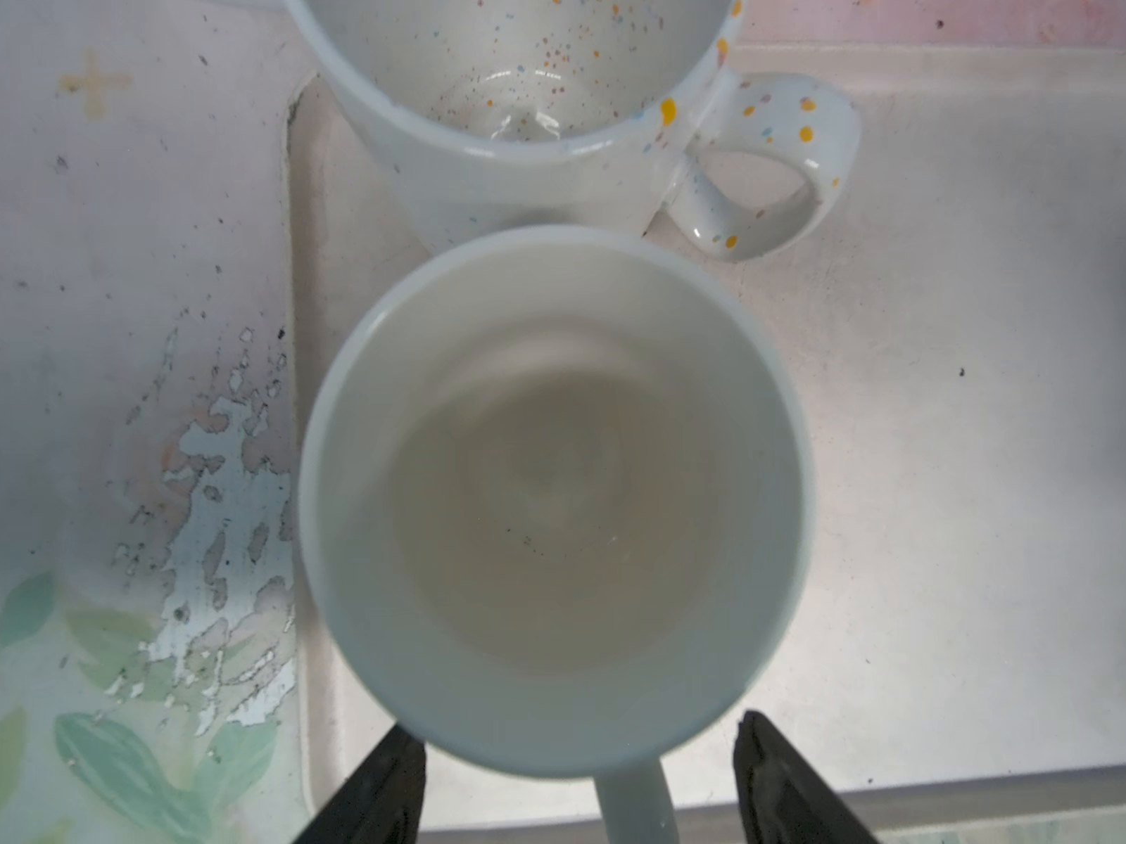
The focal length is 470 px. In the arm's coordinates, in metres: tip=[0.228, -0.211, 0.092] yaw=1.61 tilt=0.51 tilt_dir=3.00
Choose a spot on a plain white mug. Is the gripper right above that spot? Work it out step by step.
Plain white mug: pixel (556, 498)
Going straight down, the gripper lands at: (560, 602)
Error right in the picture ≈ -0.002 m
Error up in the picture ≈ 0.036 m
Picture right, in the arm's axes = (cos(yaw), sin(yaw)) = (cos(1.61), sin(1.61)) = (-0.039, 0.999)
Picture up, in the arm's axes = (-sin(yaw), cos(yaw)) = (-0.999, -0.039)
Move = error right * picture right + error up * picture up = -0.002 * (-0.039, 0.999) + 0.036 * (-0.999, -0.039) = (-0.036, -0.003) m
New position = tip + move = (0.228, -0.211) + (-0.036, -0.003) = (0.192, -0.214) m
Distance to move = sqrt((-0.036)^2 + (-0.003)^2) = 0.036 m
Lined up (within 0.02 m)? 0.036 >= 0.02, so no
